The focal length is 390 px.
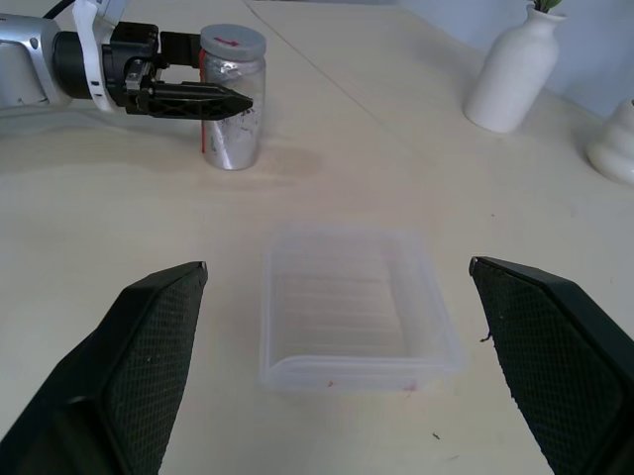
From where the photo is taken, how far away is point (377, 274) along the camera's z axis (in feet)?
0.952

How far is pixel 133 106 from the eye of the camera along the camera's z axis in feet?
0.931

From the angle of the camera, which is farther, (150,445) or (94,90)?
(94,90)

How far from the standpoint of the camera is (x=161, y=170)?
33.2cm

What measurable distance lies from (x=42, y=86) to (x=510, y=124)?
0.499 meters

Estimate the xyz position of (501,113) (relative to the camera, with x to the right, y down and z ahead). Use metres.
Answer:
(0.236, -0.152, 0.488)

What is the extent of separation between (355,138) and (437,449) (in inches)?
12.35

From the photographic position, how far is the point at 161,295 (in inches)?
2.97

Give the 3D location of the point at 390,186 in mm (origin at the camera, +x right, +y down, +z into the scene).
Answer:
(74, -46, 375)

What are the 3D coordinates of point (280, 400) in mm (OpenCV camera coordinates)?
(-18, 89, 210)

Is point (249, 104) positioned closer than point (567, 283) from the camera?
No

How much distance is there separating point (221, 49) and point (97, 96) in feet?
0.315

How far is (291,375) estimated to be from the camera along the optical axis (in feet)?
0.716

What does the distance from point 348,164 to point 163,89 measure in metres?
0.183

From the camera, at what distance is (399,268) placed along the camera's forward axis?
297 mm

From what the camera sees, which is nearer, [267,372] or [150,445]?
[150,445]

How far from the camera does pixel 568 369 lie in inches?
2.61

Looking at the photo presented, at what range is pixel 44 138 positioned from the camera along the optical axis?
13.11 inches

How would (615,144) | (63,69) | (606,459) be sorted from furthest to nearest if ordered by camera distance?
(615,144) > (63,69) > (606,459)

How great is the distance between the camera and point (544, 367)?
0.072m

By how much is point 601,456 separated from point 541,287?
0.029 metres

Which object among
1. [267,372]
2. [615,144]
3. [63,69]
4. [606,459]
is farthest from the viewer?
[615,144]

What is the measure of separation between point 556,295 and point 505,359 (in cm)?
2.2
